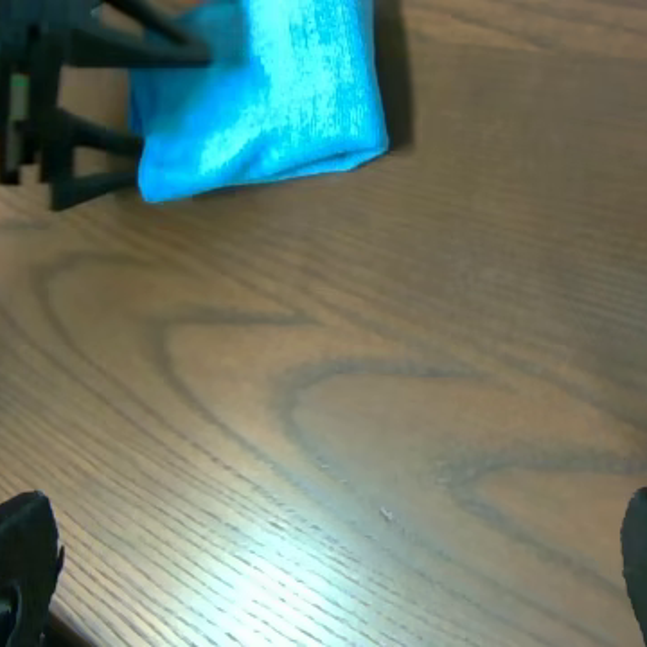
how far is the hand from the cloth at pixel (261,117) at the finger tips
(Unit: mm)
269

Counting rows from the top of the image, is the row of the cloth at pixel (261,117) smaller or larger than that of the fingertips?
smaller

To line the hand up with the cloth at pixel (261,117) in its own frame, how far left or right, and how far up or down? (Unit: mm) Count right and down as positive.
(-40, -40)

